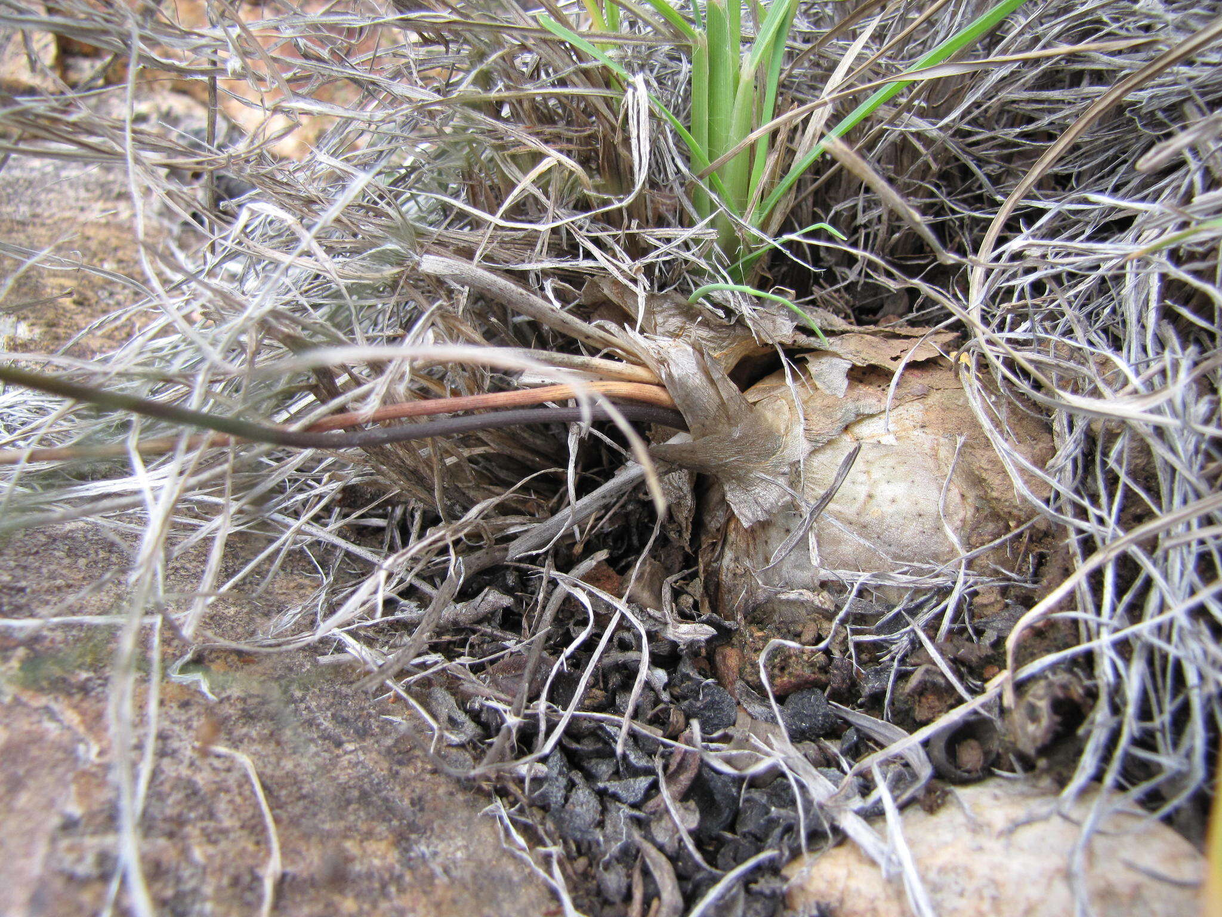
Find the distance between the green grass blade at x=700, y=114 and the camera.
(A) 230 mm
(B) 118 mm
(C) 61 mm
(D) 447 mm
(B) 118 mm

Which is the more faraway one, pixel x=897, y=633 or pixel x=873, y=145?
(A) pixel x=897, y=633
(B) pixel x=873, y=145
(B) pixel x=873, y=145

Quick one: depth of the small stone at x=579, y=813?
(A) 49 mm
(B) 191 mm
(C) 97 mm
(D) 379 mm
(C) 97 mm

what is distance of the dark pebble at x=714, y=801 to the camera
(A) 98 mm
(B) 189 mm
(A) 98 mm

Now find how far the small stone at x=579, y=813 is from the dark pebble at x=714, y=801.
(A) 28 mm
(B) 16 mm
(B) 16 mm

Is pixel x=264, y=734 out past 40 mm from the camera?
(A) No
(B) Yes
(B) Yes

